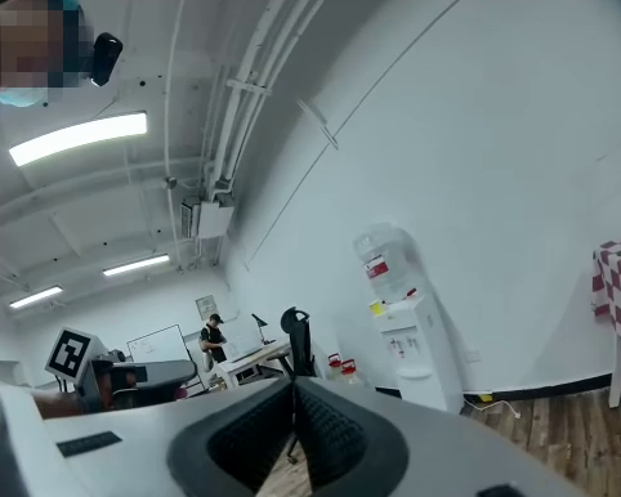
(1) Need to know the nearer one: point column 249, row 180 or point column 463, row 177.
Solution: Point column 463, row 177.
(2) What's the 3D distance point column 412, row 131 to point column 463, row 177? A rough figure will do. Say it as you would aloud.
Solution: Thirty-nine centimetres.
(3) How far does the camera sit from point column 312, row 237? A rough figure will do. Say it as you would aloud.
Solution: One hundred eighty-eight centimetres.
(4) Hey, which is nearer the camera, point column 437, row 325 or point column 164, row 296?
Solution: Point column 437, row 325.
